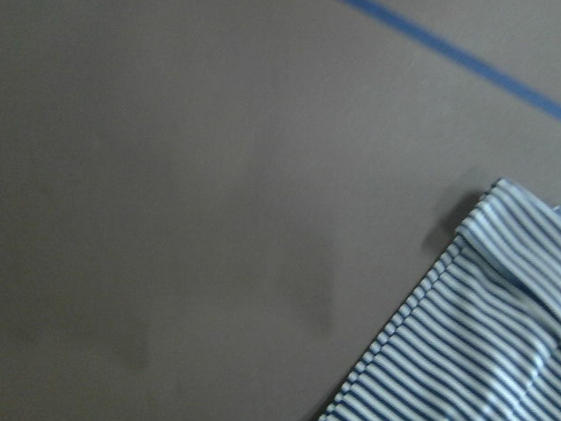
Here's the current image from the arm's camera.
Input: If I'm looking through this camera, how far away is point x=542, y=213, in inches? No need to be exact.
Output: Close to 9 in.
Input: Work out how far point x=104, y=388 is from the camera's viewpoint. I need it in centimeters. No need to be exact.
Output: It's 17 cm away.
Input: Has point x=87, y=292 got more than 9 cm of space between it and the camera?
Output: Yes.
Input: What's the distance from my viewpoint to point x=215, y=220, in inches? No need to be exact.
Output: Close to 7 in.
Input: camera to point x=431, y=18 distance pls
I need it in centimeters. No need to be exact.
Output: The camera is 22 cm from point x=431, y=18.
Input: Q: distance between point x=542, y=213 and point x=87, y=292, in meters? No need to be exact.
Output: I get 0.22 m.
